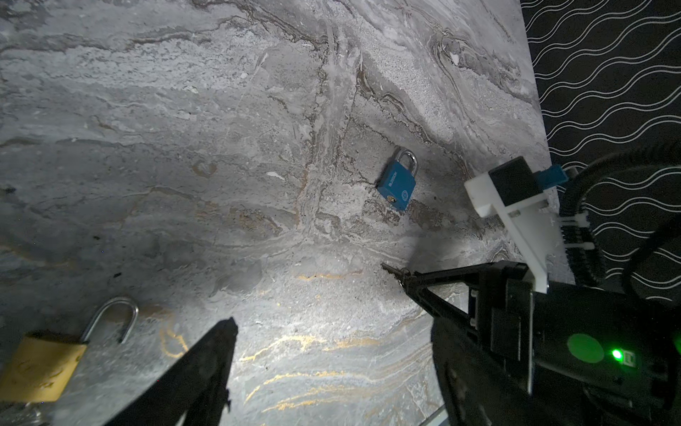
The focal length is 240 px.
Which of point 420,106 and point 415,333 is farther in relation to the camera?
point 420,106

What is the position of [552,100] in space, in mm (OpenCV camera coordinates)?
(481, -203, 524)

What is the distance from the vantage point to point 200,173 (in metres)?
0.167

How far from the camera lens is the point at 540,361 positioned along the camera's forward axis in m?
0.159

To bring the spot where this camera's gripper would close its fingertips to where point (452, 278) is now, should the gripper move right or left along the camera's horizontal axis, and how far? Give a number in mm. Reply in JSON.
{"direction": "right", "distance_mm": 103}

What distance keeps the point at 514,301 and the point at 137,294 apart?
0.232 meters

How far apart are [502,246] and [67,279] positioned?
18.04 inches

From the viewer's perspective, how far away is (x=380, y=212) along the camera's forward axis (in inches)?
9.63

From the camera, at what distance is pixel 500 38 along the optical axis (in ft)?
1.461

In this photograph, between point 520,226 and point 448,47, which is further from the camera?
point 448,47

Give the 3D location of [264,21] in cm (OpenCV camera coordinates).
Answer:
(-6.1, -14.3, 20.6)

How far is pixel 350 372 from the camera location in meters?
0.206

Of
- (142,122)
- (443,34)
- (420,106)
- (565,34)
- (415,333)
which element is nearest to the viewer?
(142,122)

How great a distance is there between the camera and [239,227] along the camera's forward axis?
0.576ft

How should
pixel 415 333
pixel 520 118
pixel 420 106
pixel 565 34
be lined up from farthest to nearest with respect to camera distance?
pixel 565 34 > pixel 520 118 > pixel 420 106 > pixel 415 333

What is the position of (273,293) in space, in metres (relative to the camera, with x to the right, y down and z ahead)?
(-0.047, 0.067, 0.182)

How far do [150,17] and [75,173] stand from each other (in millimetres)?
109

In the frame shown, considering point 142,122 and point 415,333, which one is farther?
point 415,333

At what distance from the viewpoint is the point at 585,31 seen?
18.65 inches

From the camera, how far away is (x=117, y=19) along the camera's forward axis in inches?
6.04

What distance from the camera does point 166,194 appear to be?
156 millimetres

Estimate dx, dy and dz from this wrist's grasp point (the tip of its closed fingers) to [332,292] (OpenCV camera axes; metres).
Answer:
(-0.001, 0.024, 0.112)

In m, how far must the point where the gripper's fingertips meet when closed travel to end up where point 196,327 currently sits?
0.111

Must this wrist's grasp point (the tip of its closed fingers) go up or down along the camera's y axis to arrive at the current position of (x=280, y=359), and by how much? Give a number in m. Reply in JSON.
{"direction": "down", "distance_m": 0.061}

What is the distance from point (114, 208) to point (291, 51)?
175mm

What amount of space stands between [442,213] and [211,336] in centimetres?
27.7

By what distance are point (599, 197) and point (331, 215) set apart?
0.582 m
